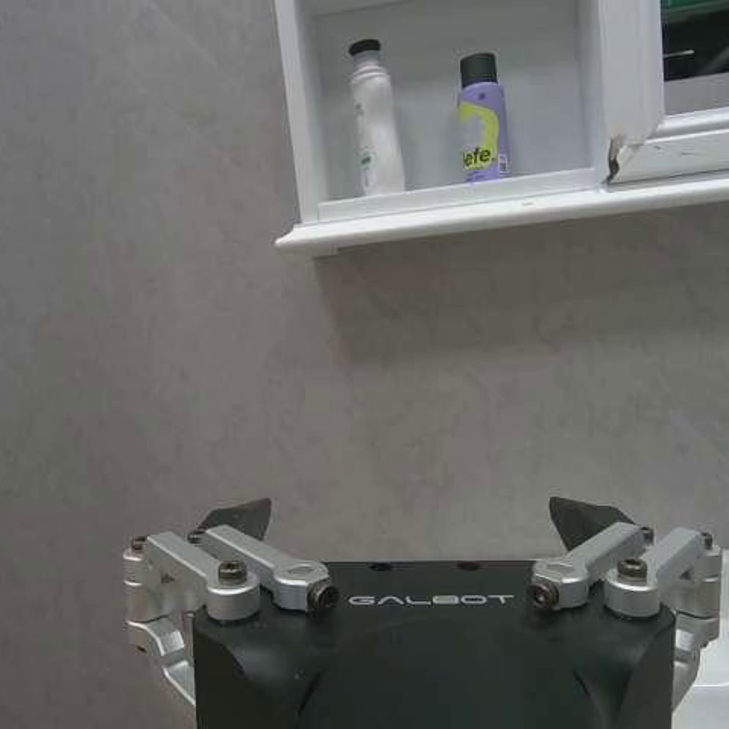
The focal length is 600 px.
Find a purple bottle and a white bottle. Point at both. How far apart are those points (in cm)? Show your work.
Purple bottle: pixel (482, 117), depth ≈ 55.1 cm
White bottle: pixel (372, 119), depth ≈ 56.3 cm
Difference in the image plane ≈ 10.1 cm
Depth difference = 56.3 - 55.1 = 1.2 cm
Distance = sqrt(difference in the image plane^2 + depth difference^2) = sqrt(10.1^2 + 1.2^2) = 10.2 cm
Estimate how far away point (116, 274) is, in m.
0.705
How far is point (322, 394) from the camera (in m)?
0.687
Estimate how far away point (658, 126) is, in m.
0.493
